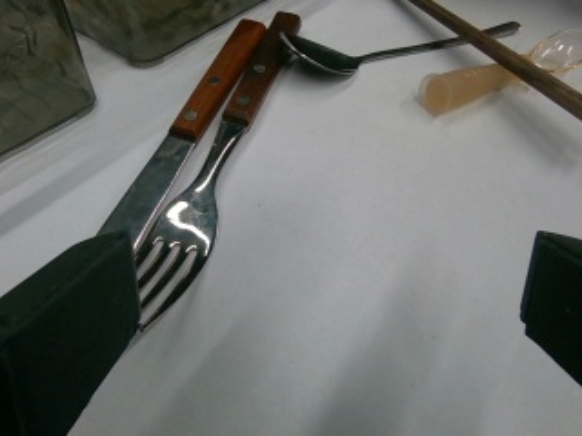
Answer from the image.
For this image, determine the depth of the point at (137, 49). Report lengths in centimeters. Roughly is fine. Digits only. 20
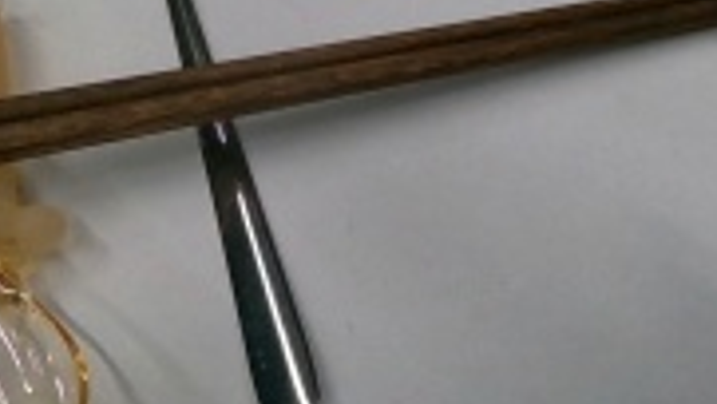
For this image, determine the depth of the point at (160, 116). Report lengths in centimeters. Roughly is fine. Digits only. 16
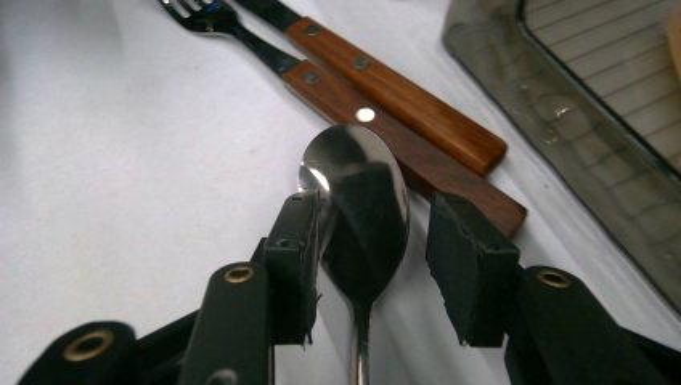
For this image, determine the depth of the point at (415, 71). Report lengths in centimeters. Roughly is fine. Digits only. 14
